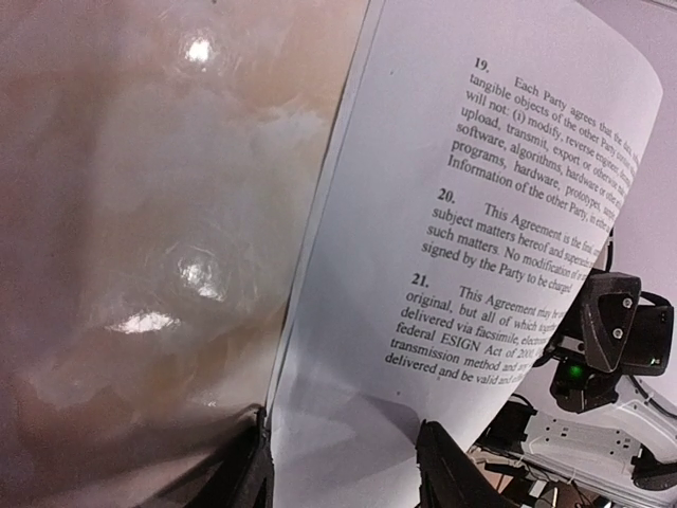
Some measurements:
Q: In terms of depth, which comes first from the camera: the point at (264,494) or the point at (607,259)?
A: The point at (264,494)
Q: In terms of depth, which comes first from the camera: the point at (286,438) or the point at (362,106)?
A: The point at (362,106)
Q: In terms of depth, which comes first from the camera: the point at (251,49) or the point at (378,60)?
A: The point at (251,49)
